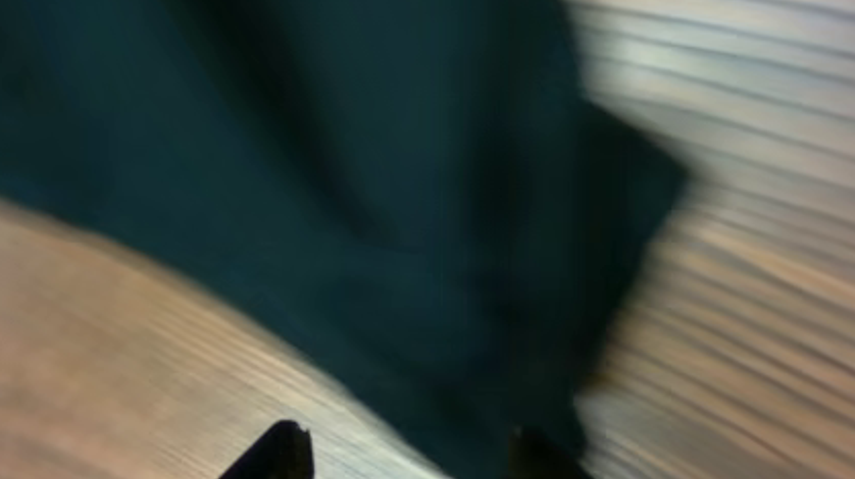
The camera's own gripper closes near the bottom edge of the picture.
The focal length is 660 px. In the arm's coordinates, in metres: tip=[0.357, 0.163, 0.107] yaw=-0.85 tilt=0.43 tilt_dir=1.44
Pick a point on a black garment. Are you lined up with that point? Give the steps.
Black garment: at (221, 47)
Spot straight below the gripper: (512, 291)
Gap right in the image: about -0.101 m
Gap up in the image: about 0.077 m
Image right, in the arm's axes = (cos(yaw), sin(yaw)) = (cos(-0.85), sin(-0.85)) = (0.660, -0.751)
Image up, in the arm's axes = (-sin(yaw), cos(yaw)) = (0.751, 0.660)
Move = gap right * image right + gap up * image up = -0.101 * (0.660, -0.751) + 0.077 * (0.751, 0.660) = (-0.009, 0.127) m
New position = tip + move = (0.357, 0.163) + (-0.009, 0.127) = (0.348, 0.290) m
Length of the move = sqrt((-0.009)^2 + 0.127^2) = 0.127 m
Lined up (within 0.02 m)? 0.127 >= 0.02, so no
